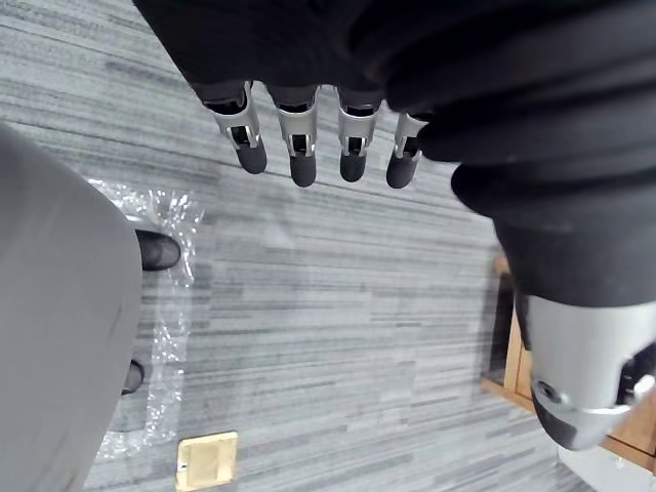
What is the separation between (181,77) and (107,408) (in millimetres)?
572

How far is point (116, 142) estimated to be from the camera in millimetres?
521

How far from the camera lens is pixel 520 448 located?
1.148 m

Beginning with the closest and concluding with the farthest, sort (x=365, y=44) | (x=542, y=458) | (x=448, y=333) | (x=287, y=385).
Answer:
1. (x=365, y=44)
2. (x=287, y=385)
3. (x=448, y=333)
4. (x=542, y=458)

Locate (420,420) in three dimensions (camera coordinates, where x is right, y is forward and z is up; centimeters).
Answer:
(24.4, 88.8, -48.0)

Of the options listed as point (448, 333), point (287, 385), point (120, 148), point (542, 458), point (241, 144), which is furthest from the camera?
point (542, 458)

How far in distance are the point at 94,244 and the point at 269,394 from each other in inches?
22.90

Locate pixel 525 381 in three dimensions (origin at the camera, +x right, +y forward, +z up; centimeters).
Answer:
(53.2, 86.5, -35.9)

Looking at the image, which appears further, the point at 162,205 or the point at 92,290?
the point at 162,205

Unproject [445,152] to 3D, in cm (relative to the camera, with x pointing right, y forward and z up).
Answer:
(2.6, 7.2, 2.4)

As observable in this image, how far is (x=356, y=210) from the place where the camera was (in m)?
0.733

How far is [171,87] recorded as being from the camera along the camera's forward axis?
551mm

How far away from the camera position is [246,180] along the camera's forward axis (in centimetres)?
61.4

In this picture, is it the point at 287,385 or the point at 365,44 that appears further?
the point at 287,385

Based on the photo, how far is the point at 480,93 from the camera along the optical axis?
0.064 meters

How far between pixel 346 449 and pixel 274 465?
18.9cm

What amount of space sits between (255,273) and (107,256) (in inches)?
17.79

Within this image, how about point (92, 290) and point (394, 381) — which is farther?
point (394, 381)

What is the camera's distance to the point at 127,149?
52.8cm

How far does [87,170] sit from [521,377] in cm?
112.2

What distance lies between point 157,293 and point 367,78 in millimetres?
597

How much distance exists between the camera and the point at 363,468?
31.74 inches

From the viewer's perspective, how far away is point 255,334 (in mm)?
646
